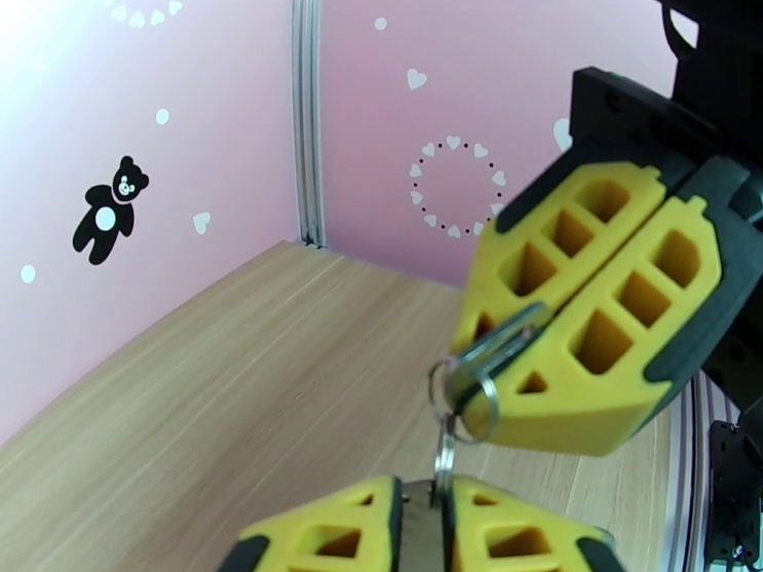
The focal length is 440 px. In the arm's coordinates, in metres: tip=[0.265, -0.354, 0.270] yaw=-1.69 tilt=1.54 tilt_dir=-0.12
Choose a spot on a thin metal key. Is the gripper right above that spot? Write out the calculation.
Thin metal key: pixel (444, 461)
Going straight down, the gripper lands: below the picture
Offset right in the picture ≈ 0.003 m
Offset up in the picture ≈ 0.001 m
Picture right, in the arm's axes = (cos(yaw), sin(yaw)) = (cos(-1.69), sin(-1.69)) = (-0.119, -0.993)
Picture up, in the arm's axes = (-sin(yaw), cos(yaw)) = (0.993, -0.119)
Move = offset right × picture right + offset up × picture up = 0.003 × (-0.119, -0.993) + 0.001 × (0.993, -0.119) = (0.001, -0.003) m
Target = tip + move = (0.265, -0.354) + (0.001, -0.003) = (0.266, -0.357) m
Length of the move = √(0.001² + (-0.003)²) = 0.003 m
Lined up (within 0.02 m)? 0.003 < 0.02, so yes
